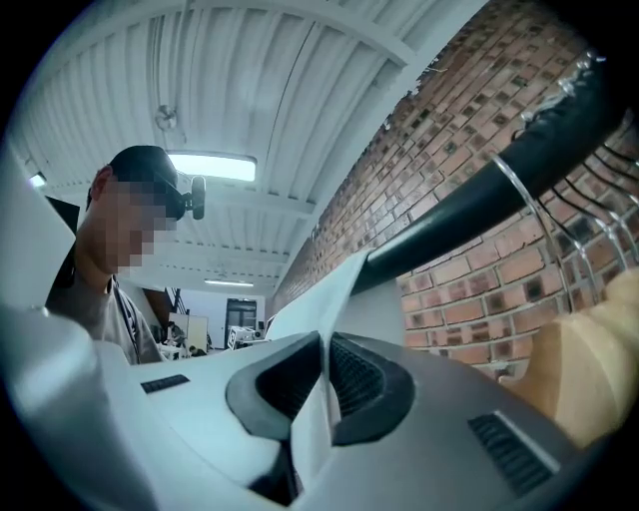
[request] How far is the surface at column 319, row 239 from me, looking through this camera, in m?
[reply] Maybe 1.38 m.
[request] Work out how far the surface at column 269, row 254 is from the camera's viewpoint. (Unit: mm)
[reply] The surface at column 269, row 254 sits about 2959 mm away.
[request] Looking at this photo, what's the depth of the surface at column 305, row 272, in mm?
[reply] 1669 mm, roughly.
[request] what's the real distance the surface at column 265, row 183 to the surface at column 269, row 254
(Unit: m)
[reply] Roughly 1.70 m.
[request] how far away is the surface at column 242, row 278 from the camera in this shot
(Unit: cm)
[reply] 385 cm or so.
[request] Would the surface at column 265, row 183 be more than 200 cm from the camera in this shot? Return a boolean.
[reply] false
